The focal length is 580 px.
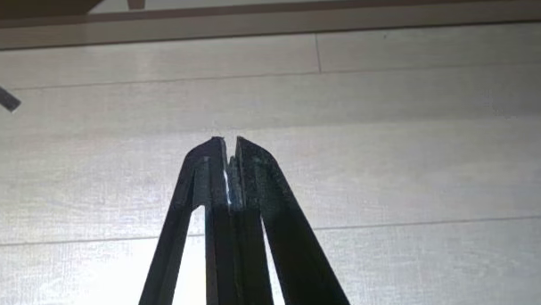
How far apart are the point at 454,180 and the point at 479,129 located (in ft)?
0.24

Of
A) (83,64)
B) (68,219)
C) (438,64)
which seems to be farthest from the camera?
(438,64)

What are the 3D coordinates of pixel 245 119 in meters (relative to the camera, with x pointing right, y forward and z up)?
(-0.033, 0.716, 0.039)

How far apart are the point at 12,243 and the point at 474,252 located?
530mm

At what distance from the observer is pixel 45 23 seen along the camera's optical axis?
66.1 cm

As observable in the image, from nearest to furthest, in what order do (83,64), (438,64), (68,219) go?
(68,219), (83,64), (438,64)

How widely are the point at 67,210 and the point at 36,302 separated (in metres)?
0.11

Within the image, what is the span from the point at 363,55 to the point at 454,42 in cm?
11.8

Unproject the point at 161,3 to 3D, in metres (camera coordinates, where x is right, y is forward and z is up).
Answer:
(-0.127, 0.670, 0.173)

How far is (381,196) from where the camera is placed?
2.317ft

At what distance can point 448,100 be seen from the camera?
75.7 cm

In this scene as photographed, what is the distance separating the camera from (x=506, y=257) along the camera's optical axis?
70.2 cm

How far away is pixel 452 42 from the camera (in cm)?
78.4

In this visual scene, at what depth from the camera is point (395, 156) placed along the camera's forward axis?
0.72 meters

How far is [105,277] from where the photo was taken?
63.1 centimetres

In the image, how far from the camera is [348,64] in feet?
2.48

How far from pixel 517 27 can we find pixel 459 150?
189mm

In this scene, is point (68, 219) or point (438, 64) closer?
point (68, 219)

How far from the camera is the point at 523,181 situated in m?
0.73

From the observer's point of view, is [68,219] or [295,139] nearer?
[68,219]

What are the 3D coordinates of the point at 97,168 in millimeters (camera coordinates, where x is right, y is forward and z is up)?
(-207, 672, -18)

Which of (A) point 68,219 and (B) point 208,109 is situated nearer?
(A) point 68,219

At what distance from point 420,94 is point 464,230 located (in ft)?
0.57
